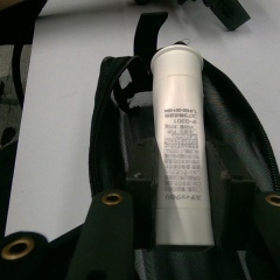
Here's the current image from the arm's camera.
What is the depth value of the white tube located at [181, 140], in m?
Roughly 0.102 m.
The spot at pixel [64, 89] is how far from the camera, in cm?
Roughly 25.6 cm.
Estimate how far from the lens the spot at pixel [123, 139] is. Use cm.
Roughly 20.3 cm.
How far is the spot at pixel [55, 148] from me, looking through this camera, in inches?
Roughly 8.4 in.
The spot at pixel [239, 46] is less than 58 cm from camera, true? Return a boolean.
True
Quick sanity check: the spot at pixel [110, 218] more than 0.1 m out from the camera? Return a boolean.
False
